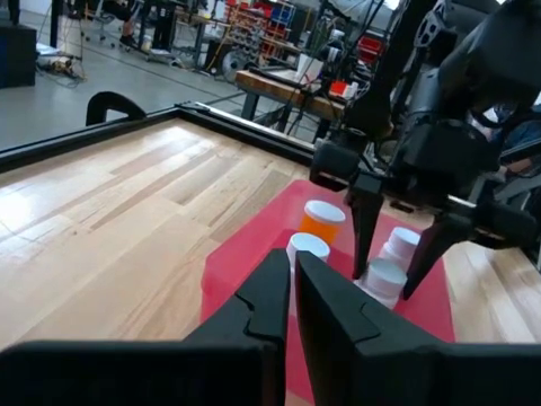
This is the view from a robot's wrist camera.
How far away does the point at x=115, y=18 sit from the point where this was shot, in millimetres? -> 4368 millimetres
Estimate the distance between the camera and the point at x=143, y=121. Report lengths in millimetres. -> 647 millimetres
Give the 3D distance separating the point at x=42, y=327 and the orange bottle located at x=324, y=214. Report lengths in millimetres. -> 267 millimetres
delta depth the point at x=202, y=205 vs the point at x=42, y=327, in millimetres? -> 219 millimetres
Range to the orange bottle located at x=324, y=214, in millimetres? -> 387 millimetres
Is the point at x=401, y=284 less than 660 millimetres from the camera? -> yes
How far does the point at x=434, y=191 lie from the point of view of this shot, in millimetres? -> 309 millimetres
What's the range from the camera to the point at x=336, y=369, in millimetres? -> 68 millimetres
